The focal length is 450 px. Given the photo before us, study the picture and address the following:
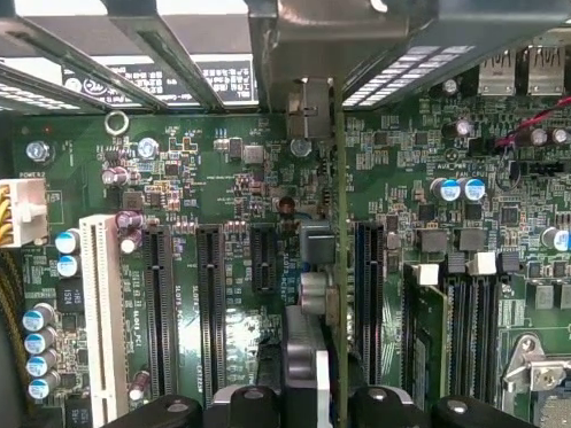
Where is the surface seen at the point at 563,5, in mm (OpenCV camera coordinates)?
(41, -31, 66)

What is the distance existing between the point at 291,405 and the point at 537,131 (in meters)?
0.132

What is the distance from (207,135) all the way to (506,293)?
13.5 cm

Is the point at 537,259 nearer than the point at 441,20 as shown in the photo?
No

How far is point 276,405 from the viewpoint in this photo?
0.331 ft

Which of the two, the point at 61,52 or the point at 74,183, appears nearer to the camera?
the point at 61,52

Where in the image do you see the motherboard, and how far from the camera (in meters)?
(213, 165), 0.174 meters

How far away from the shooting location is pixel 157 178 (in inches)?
6.83

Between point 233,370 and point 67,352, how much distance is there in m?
0.067

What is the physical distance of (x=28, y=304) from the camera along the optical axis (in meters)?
0.175

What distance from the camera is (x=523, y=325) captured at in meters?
0.185

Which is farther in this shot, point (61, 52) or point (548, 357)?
point (548, 357)

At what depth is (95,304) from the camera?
0.165 m

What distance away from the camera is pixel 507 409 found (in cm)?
18.7

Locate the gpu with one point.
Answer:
(316, 314)

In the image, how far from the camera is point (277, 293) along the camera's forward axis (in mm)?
180

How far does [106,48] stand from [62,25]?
14 mm

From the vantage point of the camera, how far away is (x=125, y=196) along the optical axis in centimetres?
17.2

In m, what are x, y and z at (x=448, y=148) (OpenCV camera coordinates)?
(0.064, -0.026, 0.177)
